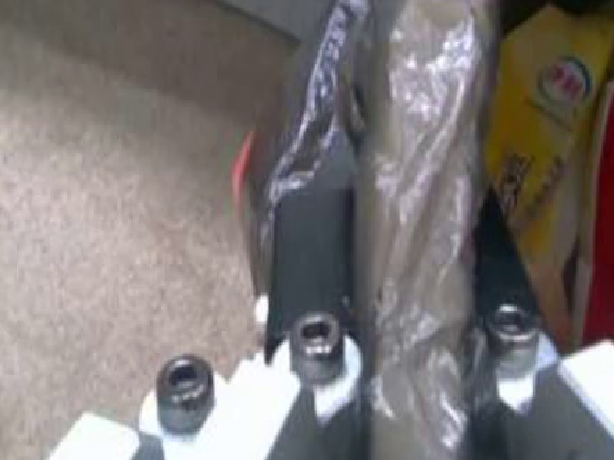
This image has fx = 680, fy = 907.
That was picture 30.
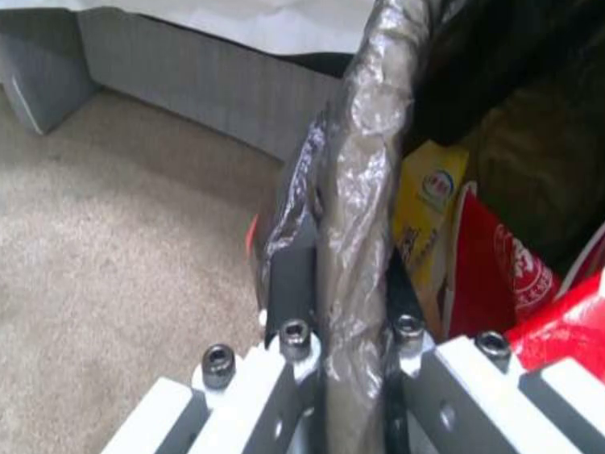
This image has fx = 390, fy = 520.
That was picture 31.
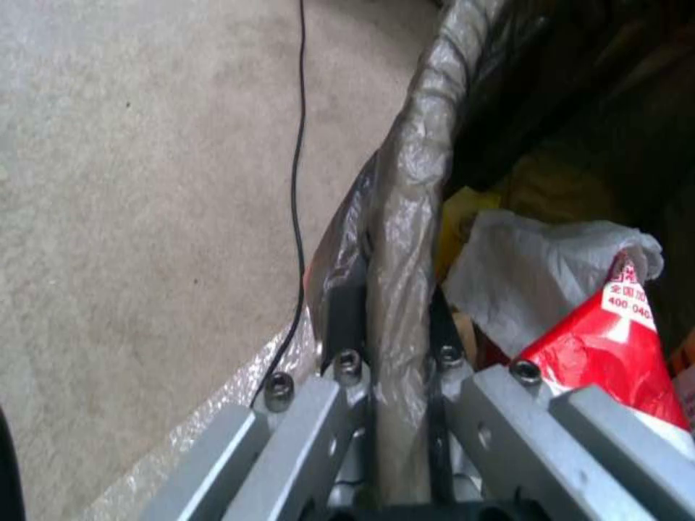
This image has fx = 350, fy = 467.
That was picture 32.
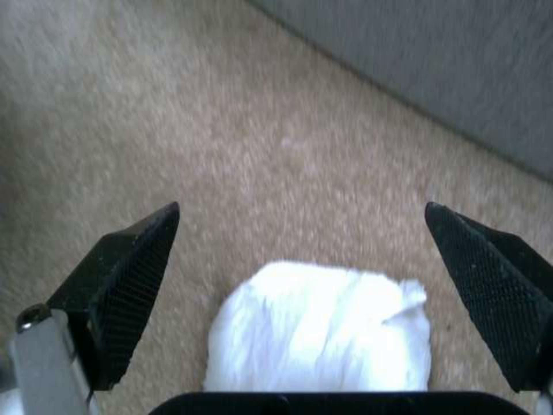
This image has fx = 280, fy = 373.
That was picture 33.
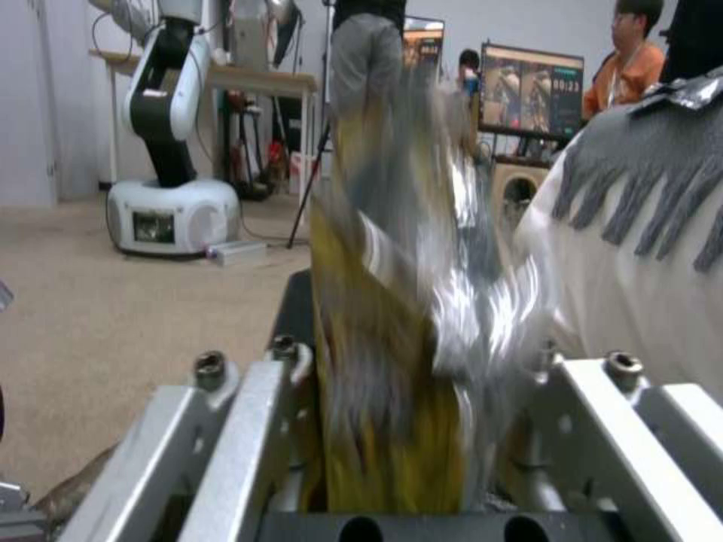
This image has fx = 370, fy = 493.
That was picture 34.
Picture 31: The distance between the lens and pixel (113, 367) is 471 millimeters.
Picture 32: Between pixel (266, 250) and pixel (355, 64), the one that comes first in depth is pixel (266, 250).
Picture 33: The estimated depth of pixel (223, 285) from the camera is 200 millimeters.
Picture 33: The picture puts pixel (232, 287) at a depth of 199 millimeters.
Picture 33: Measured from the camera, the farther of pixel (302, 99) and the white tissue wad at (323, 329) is pixel (302, 99).
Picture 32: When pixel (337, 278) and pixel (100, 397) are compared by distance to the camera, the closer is pixel (337, 278).
